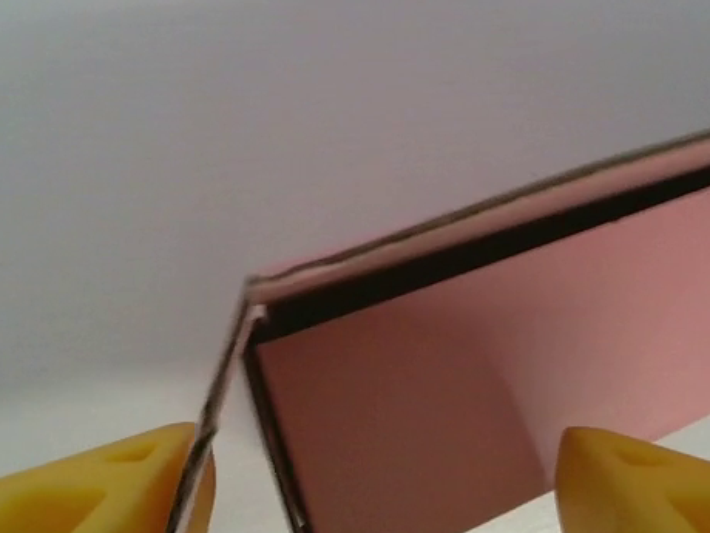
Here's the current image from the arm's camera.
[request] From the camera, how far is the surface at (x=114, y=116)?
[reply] About 7.6 inches.
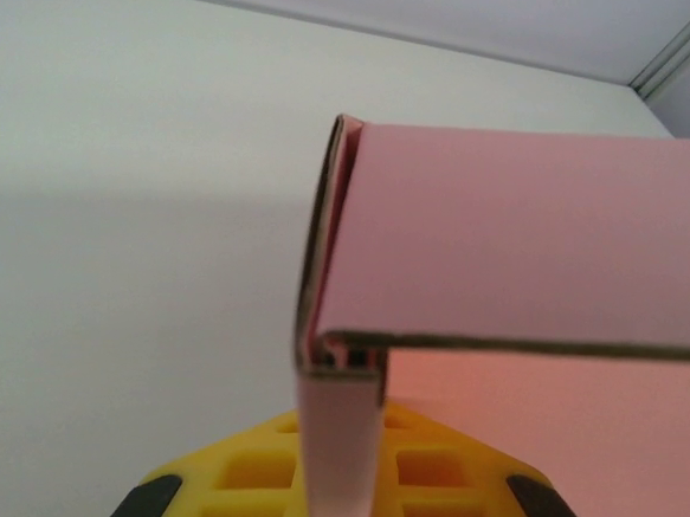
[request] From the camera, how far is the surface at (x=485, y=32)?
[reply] About 24.3 inches.
